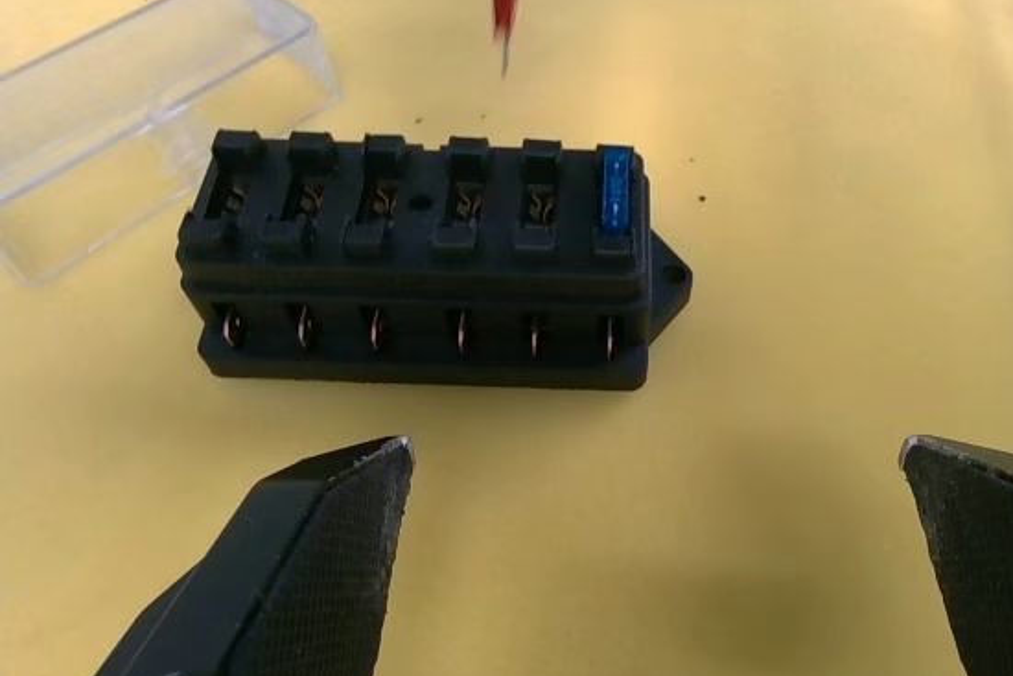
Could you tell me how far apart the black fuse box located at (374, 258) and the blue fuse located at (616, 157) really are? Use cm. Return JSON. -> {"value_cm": 5}
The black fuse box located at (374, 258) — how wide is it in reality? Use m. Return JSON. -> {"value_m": 0.05}
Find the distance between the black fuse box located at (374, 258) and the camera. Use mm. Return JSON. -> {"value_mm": 134}
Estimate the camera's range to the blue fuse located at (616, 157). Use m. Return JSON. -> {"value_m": 0.14}
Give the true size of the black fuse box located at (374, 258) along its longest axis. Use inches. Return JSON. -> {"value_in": 4}
